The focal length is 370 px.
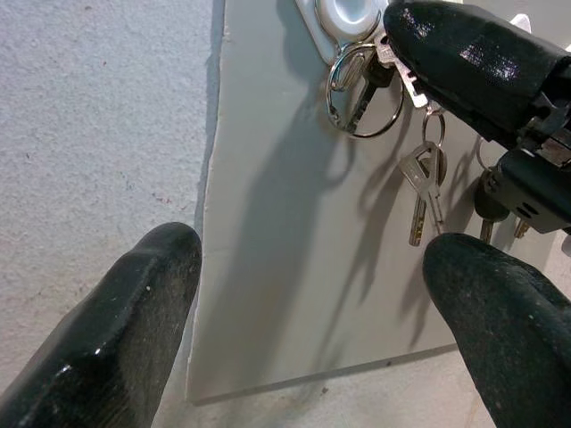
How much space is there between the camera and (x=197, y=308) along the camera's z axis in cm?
17.0

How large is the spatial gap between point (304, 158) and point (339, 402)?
17.1 centimetres

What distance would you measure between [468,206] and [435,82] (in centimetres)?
12.8

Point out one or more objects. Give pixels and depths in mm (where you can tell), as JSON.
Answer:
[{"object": "ring", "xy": [361, 89]}, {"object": "keys", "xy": [424, 187], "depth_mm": 197}, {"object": "hook", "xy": [348, 18], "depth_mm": 153}]

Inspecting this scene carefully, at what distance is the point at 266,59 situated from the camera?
0.486ft

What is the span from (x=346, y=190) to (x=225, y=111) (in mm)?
73

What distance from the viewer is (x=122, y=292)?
67 mm

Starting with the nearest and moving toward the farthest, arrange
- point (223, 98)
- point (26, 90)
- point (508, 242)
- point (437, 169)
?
point (26, 90) < point (223, 98) < point (437, 169) < point (508, 242)

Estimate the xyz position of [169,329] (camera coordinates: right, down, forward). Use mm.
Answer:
(-25, 24, 75)

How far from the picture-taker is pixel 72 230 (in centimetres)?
13.8

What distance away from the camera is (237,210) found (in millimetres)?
164

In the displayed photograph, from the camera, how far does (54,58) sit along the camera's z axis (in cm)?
12.0

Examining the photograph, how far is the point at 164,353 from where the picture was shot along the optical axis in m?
0.073

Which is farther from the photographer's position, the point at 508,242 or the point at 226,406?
the point at 508,242

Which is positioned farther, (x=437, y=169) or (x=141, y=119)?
(x=437, y=169)

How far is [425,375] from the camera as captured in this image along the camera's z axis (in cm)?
28.1

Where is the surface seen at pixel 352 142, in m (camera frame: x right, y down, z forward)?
(0.030, -0.036, 0.178)

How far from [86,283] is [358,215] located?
0.432 feet
